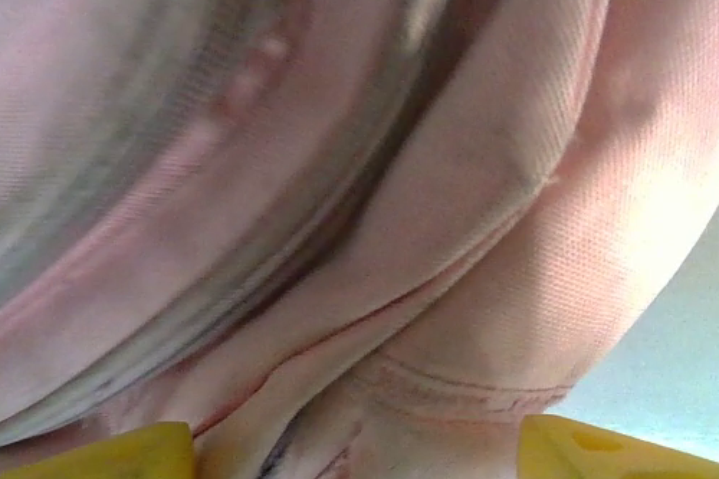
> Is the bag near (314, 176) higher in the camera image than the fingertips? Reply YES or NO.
YES
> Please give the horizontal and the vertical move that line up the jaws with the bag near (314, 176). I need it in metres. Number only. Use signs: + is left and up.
[+0.007, +0.039]
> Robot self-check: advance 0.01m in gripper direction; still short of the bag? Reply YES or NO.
YES
